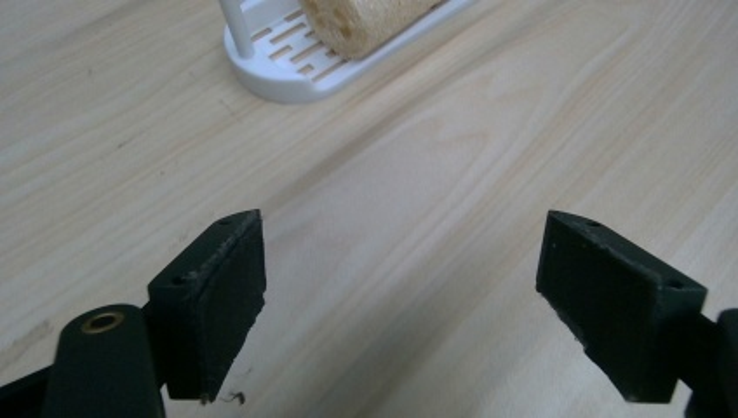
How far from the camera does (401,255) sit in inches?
5.89

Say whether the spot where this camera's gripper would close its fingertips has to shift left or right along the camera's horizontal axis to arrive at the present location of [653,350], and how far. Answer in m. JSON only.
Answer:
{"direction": "right", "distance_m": 0.041}

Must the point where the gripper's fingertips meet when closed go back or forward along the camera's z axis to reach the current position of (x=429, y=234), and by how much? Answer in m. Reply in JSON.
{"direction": "forward", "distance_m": 0.040}

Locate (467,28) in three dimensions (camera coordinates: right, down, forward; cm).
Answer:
(5.3, -9.7, 20.2)

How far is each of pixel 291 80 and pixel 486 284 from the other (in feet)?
0.390

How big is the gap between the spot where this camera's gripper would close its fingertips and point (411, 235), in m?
0.040

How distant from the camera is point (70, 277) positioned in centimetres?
14.5

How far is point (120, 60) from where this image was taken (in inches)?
7.56

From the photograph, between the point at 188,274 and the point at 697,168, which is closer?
the point at 188,274

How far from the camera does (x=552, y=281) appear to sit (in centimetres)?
9.2

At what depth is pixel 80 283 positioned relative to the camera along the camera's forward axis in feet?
0.474

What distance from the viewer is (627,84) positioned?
0.613 ft

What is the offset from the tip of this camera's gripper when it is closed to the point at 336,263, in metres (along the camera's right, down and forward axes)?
(-0.022, 0.014, 0.034)

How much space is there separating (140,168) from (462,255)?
5.65 inches

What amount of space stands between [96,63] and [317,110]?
11.9 cm

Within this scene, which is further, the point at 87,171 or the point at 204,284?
the point at 87,171

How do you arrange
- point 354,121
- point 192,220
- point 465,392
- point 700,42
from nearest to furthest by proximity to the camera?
1. point 465,392
2. point 192,220
3. point 354,121
4. point 700,42

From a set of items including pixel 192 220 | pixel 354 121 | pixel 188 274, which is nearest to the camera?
pixel 188 274

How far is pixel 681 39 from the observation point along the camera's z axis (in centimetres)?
20.0

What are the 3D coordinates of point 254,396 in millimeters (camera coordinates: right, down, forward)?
(-39, 64, 129)

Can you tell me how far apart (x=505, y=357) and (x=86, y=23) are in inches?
10.34

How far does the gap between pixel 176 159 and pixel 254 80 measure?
50 millimetres

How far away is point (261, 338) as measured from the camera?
0.448 feet

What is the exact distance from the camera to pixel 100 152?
16.9 centimetres

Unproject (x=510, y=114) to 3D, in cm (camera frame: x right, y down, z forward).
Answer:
(6.7, -4.5, 17.9)

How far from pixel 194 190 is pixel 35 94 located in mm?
102

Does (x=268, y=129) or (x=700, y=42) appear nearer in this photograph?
(x=268, y=129)
